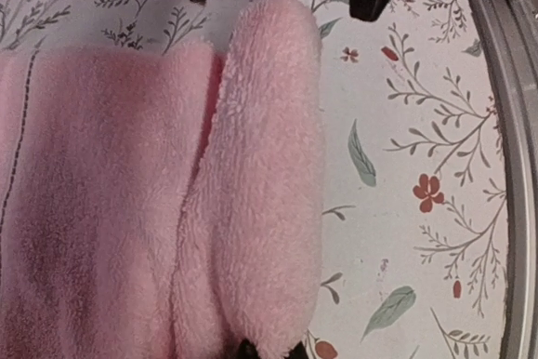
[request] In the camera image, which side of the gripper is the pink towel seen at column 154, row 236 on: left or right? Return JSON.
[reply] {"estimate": "left"}
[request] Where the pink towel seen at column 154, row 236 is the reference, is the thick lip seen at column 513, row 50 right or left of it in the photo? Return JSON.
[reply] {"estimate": "right"}
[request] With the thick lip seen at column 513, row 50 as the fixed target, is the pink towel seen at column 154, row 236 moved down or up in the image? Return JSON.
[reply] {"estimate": "up"}
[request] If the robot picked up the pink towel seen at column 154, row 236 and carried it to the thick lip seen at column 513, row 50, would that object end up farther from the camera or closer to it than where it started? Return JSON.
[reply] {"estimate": "farther"}
